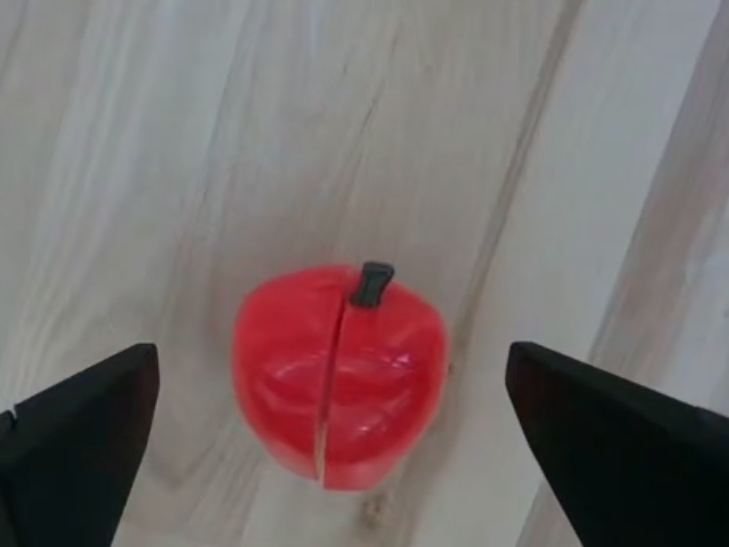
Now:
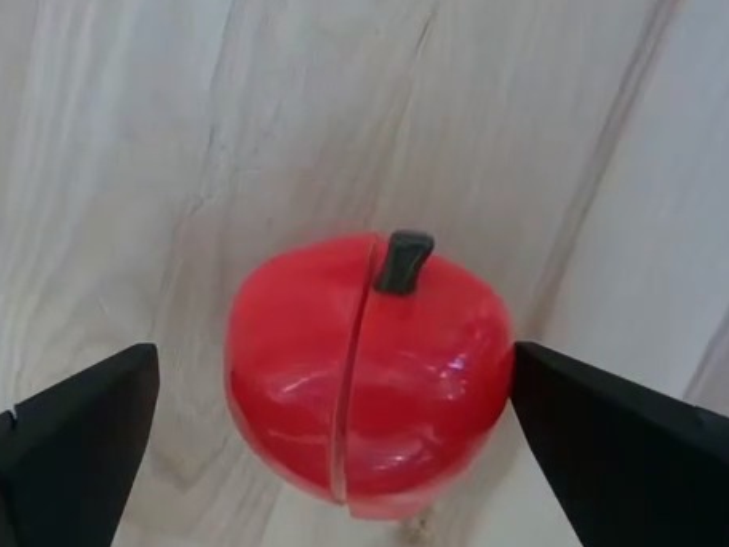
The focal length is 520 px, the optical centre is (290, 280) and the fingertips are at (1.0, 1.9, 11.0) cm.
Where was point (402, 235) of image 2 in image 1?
[370, 264]
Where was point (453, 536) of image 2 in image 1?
[403, 522]
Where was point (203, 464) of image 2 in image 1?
[193, 464]
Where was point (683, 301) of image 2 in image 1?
[570, 313]
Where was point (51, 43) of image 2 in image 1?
[79, 118]
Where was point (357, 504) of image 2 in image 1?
[331, 472]
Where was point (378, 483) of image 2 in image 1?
[348, 451]
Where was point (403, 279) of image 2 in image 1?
[372, 296]
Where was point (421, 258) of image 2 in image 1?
[384, 281]
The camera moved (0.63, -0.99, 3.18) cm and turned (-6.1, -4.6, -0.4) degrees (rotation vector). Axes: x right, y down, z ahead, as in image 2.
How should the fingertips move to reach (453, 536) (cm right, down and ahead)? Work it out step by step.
Same point in image 1: (403, 522)
Lens distortion: small
Without the rotation = (403, 522) rotated by (6.1, 4.6, 0.4) degrees = (440, 463)
Parallax in y = 463 − 536 = -73 px
Pixels from centre = 463 − 280 = 183 px
Depth = (focal length × move down − pixels from centre × move ahead) ÷ parallax = (520 × (-0.99) − 183 × 3.18) ÷ (-73) = (-514.8 − 581.94) ÷ (-73) = -1096.74 ÷ (-73) = 15.0 cm
Right of the camera = (x − centre x) × depth ÷ focal length = (453 − 290) × 15.0 ÷ 520 = 4.7 cm
Down from the camera = (y − centre y) × depth ÷ focal length = (536 − 280) × 15.0 ÷ 520 = 7.4 cm
From the fingertips = (right, down, depth) − fingertips = (4.7, 7.4, 15.0) − (1.0, 1.9, 11.0) = (3.7, 5.5, 4.0) cm
Is that point where the fingertips would close? no
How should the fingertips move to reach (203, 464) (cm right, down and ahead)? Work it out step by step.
Same point in image 1: (193, 464)
Lens distortion: small
Without the rotation = (193, 464) rotated by (6.1, 4.6, 0.4) degrees = (237, 402)
Parallax in y = 402 − 464 = -62 px
Pixels from centre = 402 − 280 = 122 px
Depth = (focal length × move down − pixels from centre × move ahead) ÷ parallax = (520 × (-0.99) − 122 × 3.18) ÷ (-62) = (-514.8 − 387.96) ÷ (-62) = -902.76 ÷ (-62) = 14.6 cm
Right of the camera = (x − centre x) × depth ÷ focal length = (203 − 290) × 14.6 ÷ 520 = -2.4 cm
Down from the camera = (y − centre y) × depth ÷ focal length = (464 − 280) × 14.6 ÷ 520 = 5.2 cm
From the fingertips = (right, down, depth) − fingertips = (-2.4, 5.2, 14.6) − (1.0, 1.9, 11.0) = (-3.4, 3.3, 3.6) cm
Is that point where the fingertips would close? no
